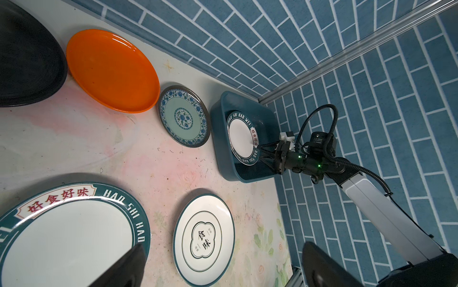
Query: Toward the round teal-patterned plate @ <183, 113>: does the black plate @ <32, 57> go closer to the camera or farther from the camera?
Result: farther
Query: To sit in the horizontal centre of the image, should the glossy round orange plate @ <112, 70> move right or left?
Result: right
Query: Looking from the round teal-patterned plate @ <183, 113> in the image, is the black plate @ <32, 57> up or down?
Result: up
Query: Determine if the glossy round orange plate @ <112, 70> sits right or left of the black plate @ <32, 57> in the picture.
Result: right
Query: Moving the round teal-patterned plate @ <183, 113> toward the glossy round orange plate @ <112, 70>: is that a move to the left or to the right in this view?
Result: left
